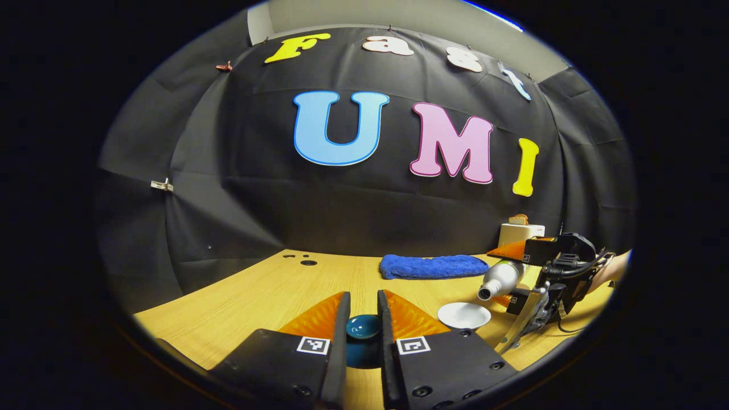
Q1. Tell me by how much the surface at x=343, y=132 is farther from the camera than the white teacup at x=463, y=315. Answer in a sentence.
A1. That's about 0.352 m.

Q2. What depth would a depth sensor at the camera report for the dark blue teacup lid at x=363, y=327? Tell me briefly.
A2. About 0.088 m.

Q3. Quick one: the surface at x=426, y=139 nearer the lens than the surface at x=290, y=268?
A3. nope

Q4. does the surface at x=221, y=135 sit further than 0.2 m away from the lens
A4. yep

